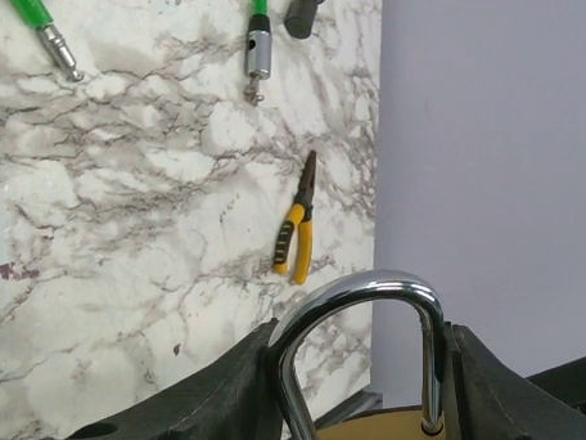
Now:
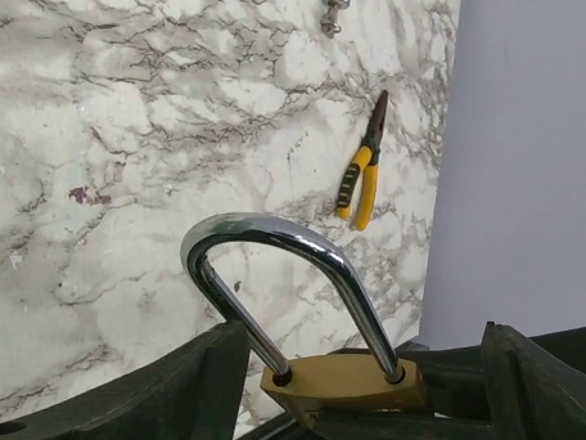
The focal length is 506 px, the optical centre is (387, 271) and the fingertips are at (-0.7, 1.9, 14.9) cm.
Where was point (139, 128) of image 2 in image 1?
[66, 202]
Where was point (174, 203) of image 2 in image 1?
[106, 273]
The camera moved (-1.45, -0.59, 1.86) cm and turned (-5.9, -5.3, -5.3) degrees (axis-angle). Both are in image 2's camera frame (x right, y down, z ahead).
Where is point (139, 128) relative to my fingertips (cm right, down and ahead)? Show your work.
Match in image 1: (66, 202)
Lens distortion: small
Corrected for the turn = (66, 202) rotated by (5.9, 5.3, 5.3) degrees = (132, 126)
Shift in x = 132 − 139 = -7 px, too small to triangulate
Estimated depth ≈ 30.3 cm
Right of the camera ≈ -15.0 cm
Down from the camera ≈ -8.7 cm
Offset = (right, down, depth) − fingertips = (-15.0, -8.7, 30.3) − (-0.7, 1.9, 14.9) = (-14.3, -10.6, 15.4) cm
Would the fingertips close on that exact spot? no
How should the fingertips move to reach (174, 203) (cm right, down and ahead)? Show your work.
Match in image 1: (106, 273)
Lens distortion: small
Corrected for the turn = (106, 273) rotated by (5.9, 5.3, 5.3) degrees = (166, 199)
Shift in x = 166 − 174 = -8 px, too small to triangulate
Estimated depth ≈ 33.7 cm
Right of the camera = (x − centre x) × depth ÷ focal length = (174 − 387) × 33.7 ÷ 506 = -14.2 cm
Down from the camera = (y − centre y) × depth ÷ focal length = (203 − 271) × 33.7 ÷ 506 = -4.5 cm
Offset = (right, down, depth) − fingertips = (-14.2, -4.5, 33.7) − (-0.7, 1.9, 14.9) = (-13.5, -6.4, 18.8) cm
Would the fingertips close on that exact spot? no
